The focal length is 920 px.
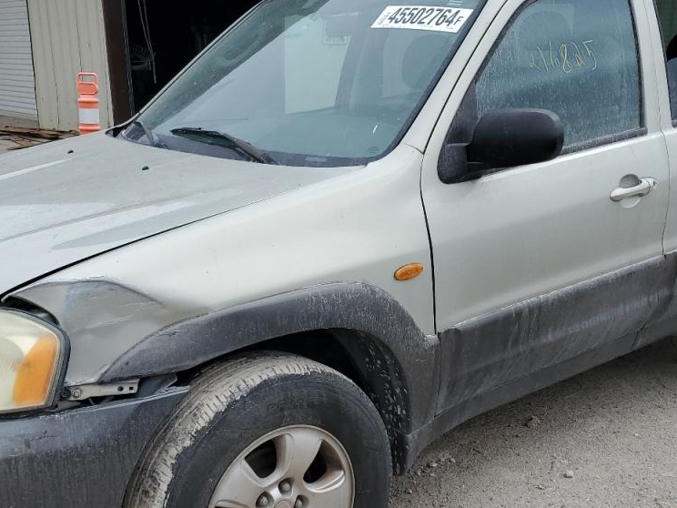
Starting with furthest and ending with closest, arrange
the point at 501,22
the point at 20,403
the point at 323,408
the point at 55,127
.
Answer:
1. the point at 55,127
2. the point at 501,22
3. the point at 323,408
4. the point at 20,403

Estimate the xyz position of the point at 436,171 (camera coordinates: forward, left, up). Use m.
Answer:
(2.74, -0.29, 0.24)

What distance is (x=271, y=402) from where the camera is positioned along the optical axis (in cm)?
232

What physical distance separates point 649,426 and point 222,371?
2.26 metres

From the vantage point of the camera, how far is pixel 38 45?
14452 mm

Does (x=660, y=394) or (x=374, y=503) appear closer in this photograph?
(x=374, y=503)

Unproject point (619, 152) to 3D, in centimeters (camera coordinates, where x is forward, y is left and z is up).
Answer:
(321, -97, 35)

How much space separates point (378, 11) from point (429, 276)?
1095 millimetres

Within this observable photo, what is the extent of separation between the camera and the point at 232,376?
2320 mm

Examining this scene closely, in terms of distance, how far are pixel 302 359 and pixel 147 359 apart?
1.60 ft

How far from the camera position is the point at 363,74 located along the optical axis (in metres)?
3.20

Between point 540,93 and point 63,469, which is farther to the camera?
point 540,93

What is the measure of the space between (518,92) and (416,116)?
1.41ft

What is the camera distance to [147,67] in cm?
1491

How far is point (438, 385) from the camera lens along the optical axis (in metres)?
2.83

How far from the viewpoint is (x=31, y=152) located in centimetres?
350

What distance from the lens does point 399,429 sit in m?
2.79

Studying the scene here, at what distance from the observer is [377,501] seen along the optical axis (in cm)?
264

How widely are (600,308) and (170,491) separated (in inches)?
68.4

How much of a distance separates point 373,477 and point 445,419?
17.4 inches

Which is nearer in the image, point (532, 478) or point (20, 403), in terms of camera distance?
point (20, 403)

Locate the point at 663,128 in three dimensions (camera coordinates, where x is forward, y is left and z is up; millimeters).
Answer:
(3374, -1176, 450)

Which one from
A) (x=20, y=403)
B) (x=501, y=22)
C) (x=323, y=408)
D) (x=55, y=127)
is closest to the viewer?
(x=20, y=403)
